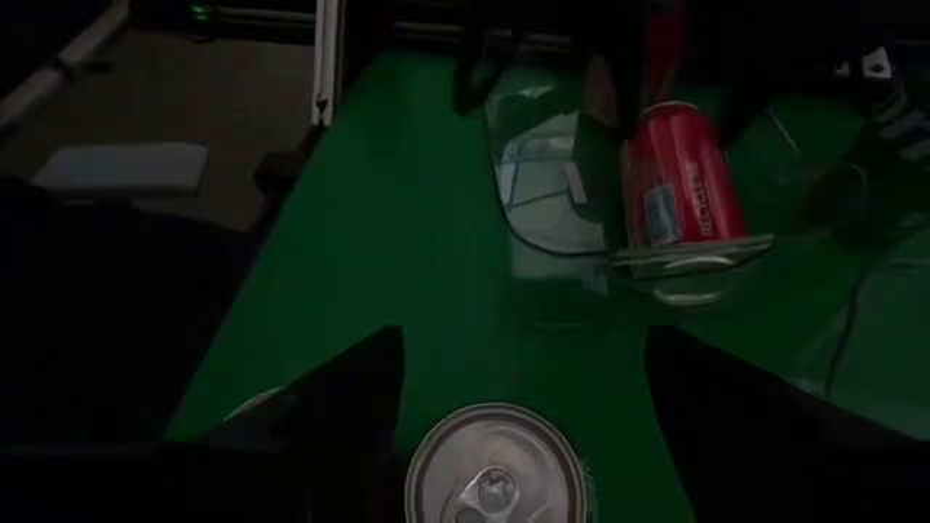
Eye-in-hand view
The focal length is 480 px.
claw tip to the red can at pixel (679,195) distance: 8.3 inches
